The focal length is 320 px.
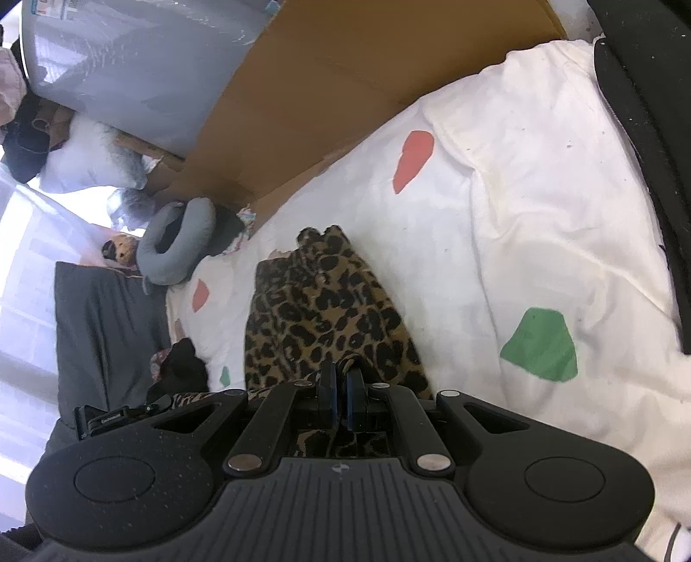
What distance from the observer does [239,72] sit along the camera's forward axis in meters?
0.358

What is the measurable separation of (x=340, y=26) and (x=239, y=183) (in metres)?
0.529

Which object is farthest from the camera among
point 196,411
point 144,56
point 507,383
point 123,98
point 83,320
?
point 83,320

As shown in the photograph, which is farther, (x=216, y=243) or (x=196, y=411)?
(x=216, y=243)

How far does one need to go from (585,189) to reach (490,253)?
0.262ft

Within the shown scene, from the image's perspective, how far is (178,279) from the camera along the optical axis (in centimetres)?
75.5

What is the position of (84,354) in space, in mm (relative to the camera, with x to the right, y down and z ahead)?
(-751, 167, 692)

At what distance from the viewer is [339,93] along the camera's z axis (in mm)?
368

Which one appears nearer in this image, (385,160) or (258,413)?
(258,413)

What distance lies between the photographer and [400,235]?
0.944 ft

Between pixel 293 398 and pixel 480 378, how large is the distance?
138 mm

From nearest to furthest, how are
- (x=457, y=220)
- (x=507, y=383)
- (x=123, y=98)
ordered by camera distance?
1. (x=507, y=383)
2. (x=457, y=220)
3. (x=123, y=98)

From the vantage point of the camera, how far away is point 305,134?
48.3 centimetres

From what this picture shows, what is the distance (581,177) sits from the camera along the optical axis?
15.5 cm

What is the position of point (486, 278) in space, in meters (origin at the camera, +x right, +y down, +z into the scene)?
(0.092, -0.011, 0.197)

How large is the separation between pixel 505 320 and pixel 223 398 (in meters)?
0.163

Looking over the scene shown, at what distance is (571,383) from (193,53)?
0.646 m

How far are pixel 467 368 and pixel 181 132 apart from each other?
0.743 m

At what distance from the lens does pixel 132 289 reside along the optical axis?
78.0 centimetres

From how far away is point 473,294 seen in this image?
20.7 cm

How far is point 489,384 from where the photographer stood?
175mm

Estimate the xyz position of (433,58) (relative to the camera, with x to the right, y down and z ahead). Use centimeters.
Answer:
(9.4, -25.4, 26.7)

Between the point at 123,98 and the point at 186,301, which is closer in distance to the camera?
the point at 123,98
